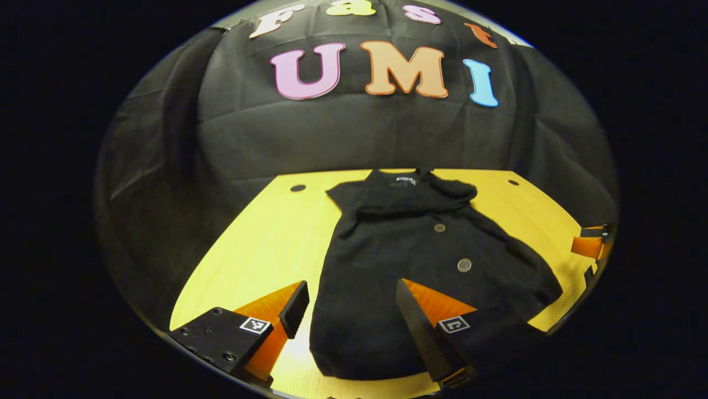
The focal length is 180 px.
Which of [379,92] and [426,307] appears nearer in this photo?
[426,307]

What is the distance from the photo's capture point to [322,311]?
0.168 meters

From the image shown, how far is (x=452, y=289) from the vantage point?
0.167 meters

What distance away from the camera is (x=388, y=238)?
0.883 ft

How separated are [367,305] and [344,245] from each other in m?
0.110

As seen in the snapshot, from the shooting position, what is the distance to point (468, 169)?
1.981 ft

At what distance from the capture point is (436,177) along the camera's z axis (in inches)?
14.48

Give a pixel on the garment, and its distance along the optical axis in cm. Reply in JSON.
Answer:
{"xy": [410, 265], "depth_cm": 21.9}

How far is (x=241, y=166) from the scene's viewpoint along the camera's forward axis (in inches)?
25.19

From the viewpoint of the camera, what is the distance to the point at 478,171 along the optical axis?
0.584 m

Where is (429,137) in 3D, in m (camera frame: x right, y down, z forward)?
(0.287, -0.278, 0.584)

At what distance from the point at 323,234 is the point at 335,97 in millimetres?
537

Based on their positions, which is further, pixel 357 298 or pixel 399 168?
pixel 399 168

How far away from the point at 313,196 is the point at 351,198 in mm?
119

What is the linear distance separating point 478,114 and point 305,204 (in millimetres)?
780

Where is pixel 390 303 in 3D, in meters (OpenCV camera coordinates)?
(0.043, 0.136, 0.172)

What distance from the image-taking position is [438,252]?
229 millimetres
